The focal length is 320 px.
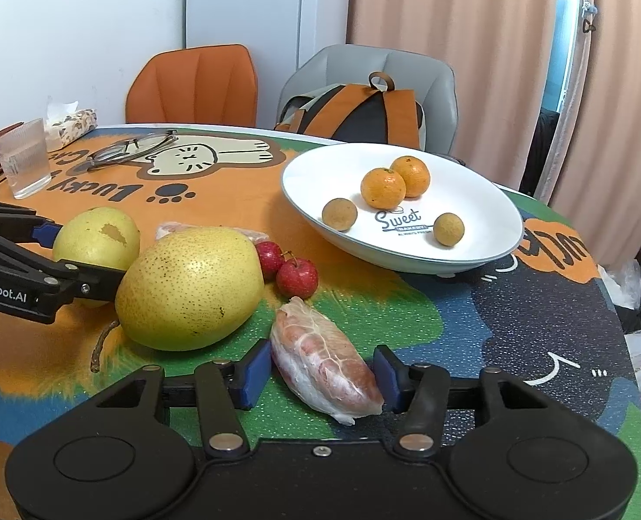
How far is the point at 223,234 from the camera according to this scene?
156 millimetres

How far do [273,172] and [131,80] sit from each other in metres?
0.949

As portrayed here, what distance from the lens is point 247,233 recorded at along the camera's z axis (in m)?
0.229

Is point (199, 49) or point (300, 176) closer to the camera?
point (300, 176)

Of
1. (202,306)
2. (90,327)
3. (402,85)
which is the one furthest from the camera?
(402,85)

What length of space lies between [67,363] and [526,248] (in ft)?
1.256

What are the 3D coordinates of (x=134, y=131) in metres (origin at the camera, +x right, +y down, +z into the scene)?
(-0.361, -0.252, 0.520)

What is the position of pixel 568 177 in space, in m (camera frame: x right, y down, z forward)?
(1.162, -0.400, 1.157)

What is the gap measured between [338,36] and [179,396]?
4.631ft

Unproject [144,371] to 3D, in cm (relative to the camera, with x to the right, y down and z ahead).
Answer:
(-5.2, 3.3, 8.2)

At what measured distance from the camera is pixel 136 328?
0.135 metres

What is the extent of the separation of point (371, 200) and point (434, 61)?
2.135ft

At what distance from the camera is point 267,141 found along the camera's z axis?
1.466 ft

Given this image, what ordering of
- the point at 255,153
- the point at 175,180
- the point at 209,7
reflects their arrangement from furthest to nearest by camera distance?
the point at 209,7 > the point at 255,153 > the point at 175,180

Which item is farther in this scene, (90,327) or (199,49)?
(199,49)

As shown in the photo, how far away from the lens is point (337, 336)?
13.7 centimetres

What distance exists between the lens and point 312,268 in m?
0.198

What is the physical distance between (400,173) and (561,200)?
1.454 m

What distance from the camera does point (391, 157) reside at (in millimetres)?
331

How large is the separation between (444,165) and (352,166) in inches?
3.89

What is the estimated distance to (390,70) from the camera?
2.412 feet

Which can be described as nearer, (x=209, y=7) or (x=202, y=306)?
(x=202, y=306)

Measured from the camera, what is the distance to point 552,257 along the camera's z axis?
26.4 centimetres
